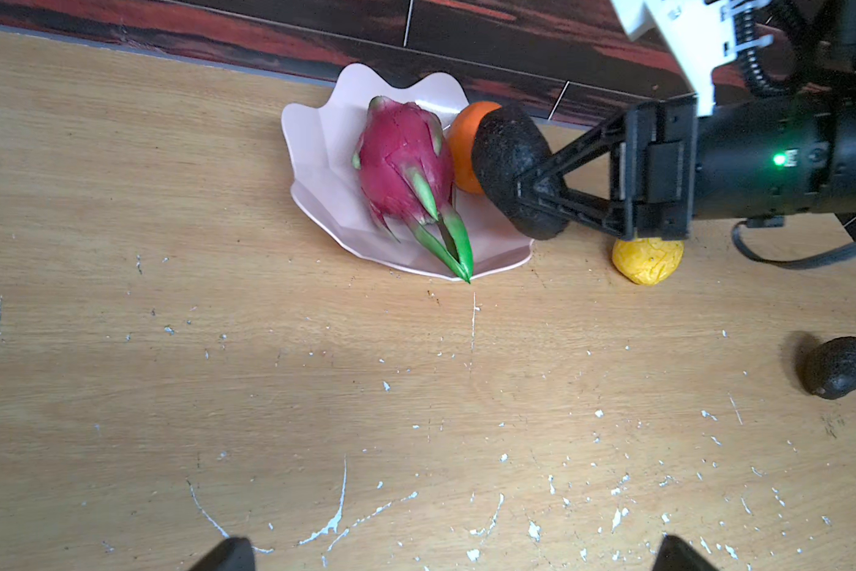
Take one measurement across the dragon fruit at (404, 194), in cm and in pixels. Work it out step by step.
Actual size ≈ 7.2 cm
Endpoints: (369, 206), (453, 179)
Size in the image = √((453 − 369)² + (206 − 179)²) = 88 px
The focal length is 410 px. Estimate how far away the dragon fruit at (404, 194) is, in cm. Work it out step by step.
Distance from the camera = focal length × actual size / size in the image = 410 × 7.2 / 88 = 33.5 cm
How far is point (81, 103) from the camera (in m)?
0.38
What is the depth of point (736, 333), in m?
0.47
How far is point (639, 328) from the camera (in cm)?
42.8
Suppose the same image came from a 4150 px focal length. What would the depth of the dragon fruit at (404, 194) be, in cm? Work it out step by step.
Distance from the camera = focal length × actual size / size in the image = 4150 × 7.2 / 88 = 339.5 cm
